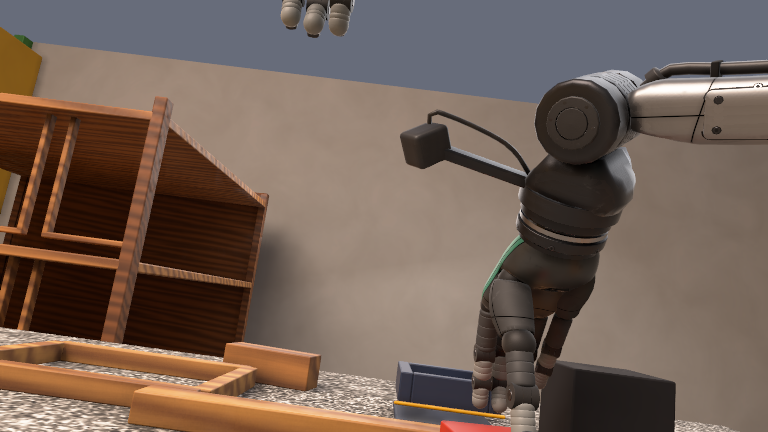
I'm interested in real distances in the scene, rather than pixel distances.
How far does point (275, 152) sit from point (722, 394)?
10.149 ft

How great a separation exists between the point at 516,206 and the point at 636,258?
80.1 centimetres

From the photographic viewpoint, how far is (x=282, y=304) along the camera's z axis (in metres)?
3.092

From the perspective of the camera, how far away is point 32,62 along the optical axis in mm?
3293

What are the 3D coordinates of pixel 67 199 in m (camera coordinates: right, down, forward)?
(-1.775, -0.093, 2.833)

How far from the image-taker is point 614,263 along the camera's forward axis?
3133 millimetres

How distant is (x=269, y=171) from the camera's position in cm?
324.1

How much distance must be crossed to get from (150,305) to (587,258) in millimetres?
2811

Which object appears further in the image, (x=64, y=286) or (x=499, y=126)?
(x=499, y=126)

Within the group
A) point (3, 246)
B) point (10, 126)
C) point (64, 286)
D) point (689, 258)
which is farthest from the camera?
point (689, 258)

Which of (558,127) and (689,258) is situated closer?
(558,127)

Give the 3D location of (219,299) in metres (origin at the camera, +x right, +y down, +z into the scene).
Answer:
(-0.890, 0.452, 2.733)

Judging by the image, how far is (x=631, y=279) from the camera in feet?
10.222

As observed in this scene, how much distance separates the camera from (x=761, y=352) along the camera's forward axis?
3.037 m

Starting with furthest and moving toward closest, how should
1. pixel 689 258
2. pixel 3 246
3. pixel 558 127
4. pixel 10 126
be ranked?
1. pixel 689 258
2. pixel 10 126
3. pixel 3 246
4. pixel 558 127

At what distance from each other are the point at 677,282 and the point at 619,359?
0.605 meters

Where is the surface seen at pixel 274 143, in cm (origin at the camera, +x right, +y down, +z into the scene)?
(-71.0, -47.0, 327.4)

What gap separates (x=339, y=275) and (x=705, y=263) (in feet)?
7.450

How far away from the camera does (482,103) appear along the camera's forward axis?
3.320 m

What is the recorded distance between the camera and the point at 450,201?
3204mm

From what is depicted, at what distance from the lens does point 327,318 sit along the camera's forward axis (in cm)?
307.7

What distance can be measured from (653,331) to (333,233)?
80.33 inches

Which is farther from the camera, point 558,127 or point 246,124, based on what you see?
point 246,124
